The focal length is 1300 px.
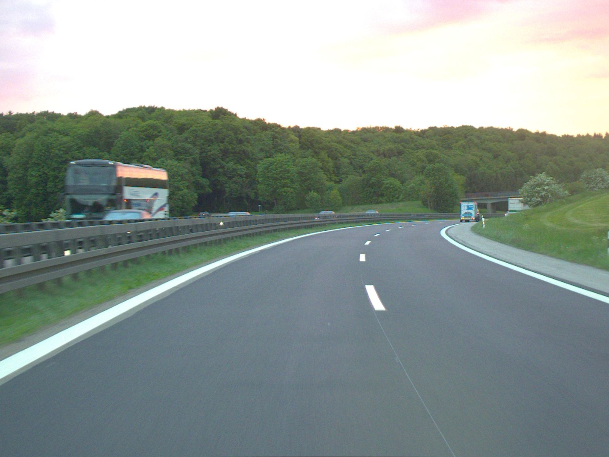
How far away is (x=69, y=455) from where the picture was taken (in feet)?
25.9

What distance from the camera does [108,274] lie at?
2443 cm

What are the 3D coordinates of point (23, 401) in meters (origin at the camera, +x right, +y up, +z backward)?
(-2.17, -1.33, -10.10)

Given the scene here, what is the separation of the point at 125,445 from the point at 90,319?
9120 mm

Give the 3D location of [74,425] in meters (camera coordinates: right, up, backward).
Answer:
(-1.61, -1.36, -9.11)

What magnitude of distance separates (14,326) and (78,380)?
4.23 m

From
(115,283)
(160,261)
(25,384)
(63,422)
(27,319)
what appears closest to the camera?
(63,422)

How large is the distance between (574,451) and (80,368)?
5433 mm

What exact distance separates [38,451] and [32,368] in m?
4.27

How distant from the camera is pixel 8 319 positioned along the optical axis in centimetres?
1595

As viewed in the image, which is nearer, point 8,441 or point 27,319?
point 8,441

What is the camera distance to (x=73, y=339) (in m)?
14.7

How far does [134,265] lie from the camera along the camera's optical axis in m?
28.0

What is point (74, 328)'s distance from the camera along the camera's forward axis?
1594 cm

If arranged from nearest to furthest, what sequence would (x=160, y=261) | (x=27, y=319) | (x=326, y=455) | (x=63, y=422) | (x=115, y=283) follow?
(x=326, y=455) < (x=63, y=422) < (x=27, y=319) < (x=115, y=283) < (x=160, y=261)

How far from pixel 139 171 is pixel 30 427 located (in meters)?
57.2

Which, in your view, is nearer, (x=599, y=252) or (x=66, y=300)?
(x=66, y=300)

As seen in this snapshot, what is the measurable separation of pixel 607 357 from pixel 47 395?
590cm

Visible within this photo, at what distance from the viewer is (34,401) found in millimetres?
10087

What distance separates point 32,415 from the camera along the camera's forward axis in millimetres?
9429

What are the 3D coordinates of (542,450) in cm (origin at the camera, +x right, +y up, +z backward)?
(150, -139, -820)

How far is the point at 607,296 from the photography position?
887 inches

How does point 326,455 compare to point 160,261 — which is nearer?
point 326,455
